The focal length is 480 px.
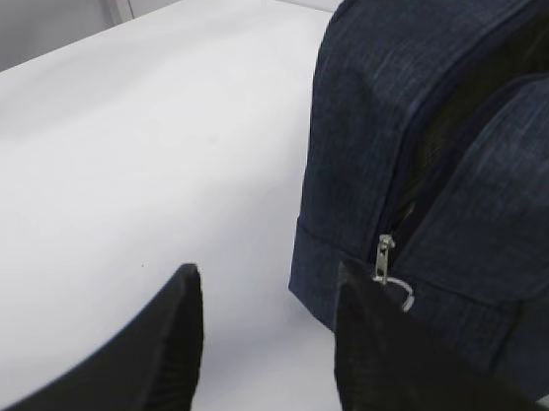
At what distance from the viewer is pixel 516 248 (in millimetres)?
162

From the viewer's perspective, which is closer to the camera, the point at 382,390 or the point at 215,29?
the point at 382,390

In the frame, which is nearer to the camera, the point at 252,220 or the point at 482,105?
the point at 482,105

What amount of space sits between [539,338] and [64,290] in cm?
29.3

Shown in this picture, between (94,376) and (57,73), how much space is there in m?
0.655

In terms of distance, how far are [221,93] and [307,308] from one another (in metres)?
0.325

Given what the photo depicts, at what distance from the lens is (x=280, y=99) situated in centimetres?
51.0

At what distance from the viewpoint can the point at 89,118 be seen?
20.96 inches

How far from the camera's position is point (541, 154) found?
0.144 meters

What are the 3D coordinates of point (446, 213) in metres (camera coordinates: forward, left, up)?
(0.167, -0.059, -0.003)

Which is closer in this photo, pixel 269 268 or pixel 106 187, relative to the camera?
pixel 269 268

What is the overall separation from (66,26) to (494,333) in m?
0.890

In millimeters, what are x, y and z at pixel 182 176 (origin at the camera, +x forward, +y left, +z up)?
(429, 82, 25)

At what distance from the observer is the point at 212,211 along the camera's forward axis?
387 millimetres

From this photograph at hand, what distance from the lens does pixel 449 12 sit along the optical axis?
0.579 feet

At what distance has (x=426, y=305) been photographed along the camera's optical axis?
0.702ft

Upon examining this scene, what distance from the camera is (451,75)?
16.0 cm

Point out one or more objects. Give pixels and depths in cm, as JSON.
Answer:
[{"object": "lunch bag", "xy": [444, 153], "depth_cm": 16.4}]
